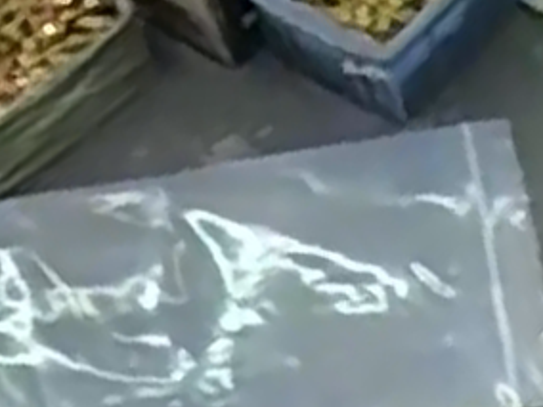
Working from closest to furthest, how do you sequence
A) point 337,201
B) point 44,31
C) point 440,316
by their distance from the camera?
point 440,316 < point 337,201 < point 44,31

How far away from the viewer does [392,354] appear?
0.589 meters

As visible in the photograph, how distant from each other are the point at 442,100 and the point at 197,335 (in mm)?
160

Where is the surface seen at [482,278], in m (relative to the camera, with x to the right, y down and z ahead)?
(0.085, 0.030, 0.596)

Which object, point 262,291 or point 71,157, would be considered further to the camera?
point 71,157

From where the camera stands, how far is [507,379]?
0.570 m

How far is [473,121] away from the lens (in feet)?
2.205

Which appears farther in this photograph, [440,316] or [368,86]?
[368,86]

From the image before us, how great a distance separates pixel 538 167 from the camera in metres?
0.643

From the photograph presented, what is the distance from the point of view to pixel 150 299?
63.3 cm

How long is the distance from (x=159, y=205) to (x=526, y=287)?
173 millimetres

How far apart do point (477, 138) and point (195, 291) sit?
0.139 metres

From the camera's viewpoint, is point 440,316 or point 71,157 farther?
point 71,157

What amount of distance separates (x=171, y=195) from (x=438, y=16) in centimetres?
14.3

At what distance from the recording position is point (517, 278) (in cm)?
59.4

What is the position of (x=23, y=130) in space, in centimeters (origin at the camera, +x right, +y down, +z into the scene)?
(-11.3, -3.3, 69.4)

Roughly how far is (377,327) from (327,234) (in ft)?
0.199

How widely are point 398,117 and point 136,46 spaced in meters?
0.134

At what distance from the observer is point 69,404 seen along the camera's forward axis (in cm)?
61.7

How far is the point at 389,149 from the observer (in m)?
0.658

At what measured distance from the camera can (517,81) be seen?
0.683m

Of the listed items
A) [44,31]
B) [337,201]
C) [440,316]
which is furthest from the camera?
[44,31]

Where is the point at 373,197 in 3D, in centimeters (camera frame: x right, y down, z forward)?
(4.5, -0.2, 64.8)
